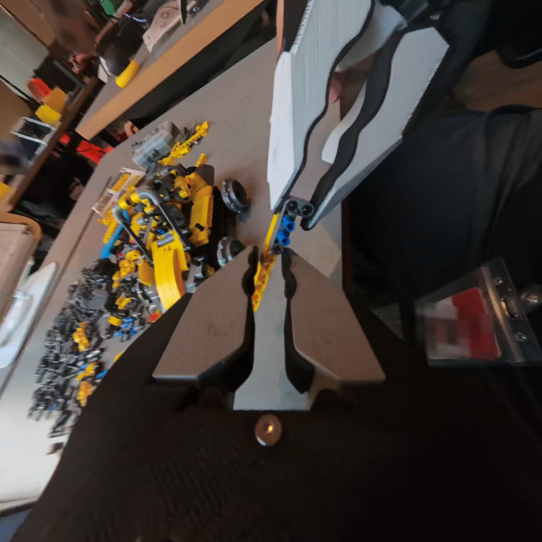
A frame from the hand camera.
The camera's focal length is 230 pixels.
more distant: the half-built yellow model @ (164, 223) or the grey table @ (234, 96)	The grey table
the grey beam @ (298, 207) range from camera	11.5 cm
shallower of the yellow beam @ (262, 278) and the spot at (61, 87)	The yellow beam @ (262, 278)
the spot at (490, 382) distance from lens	17.8 cm
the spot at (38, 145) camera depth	154.4 cm
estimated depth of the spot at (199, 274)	20.0 cm
